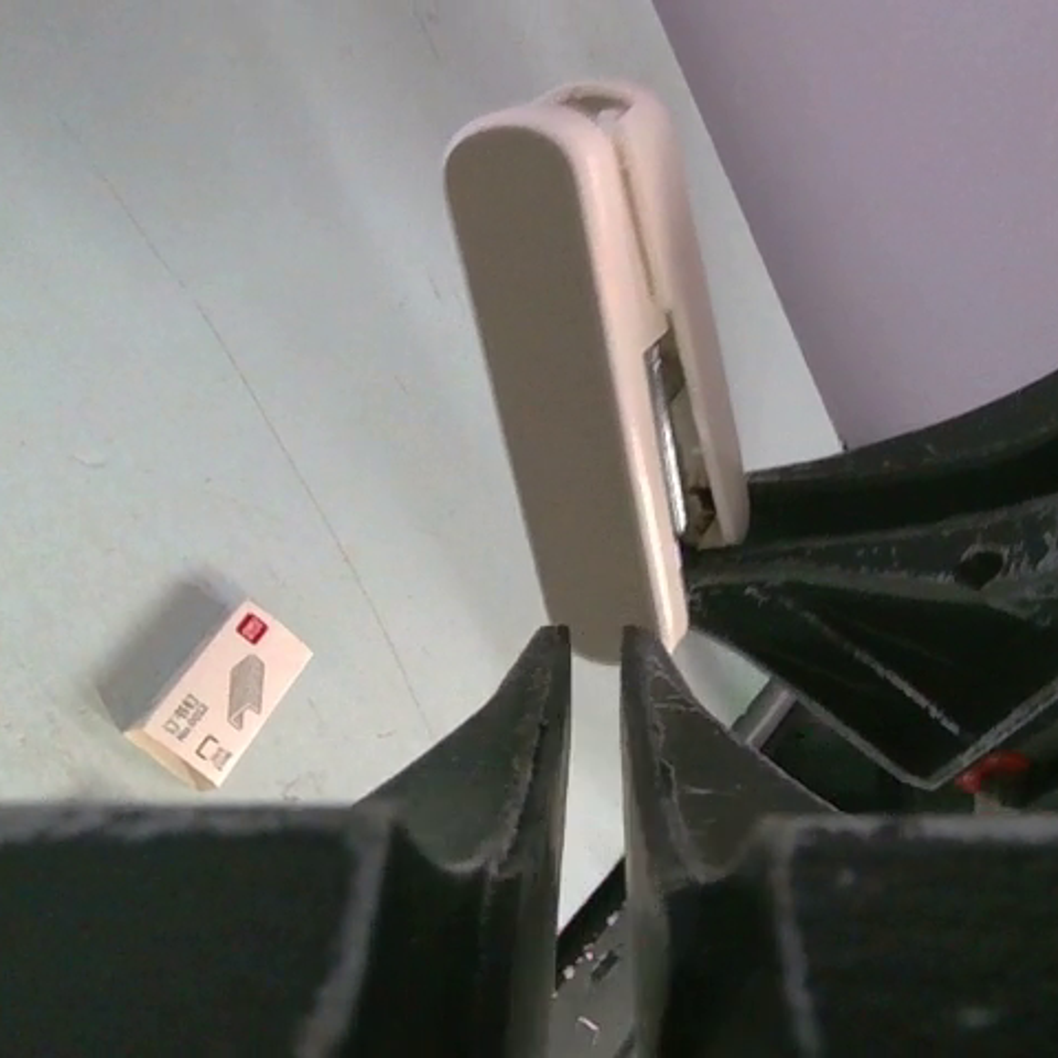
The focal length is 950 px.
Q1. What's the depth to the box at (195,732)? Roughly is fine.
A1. 29 centimeters.

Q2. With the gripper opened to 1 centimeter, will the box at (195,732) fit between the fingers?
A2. No.

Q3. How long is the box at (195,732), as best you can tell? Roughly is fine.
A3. 6 centimeters.

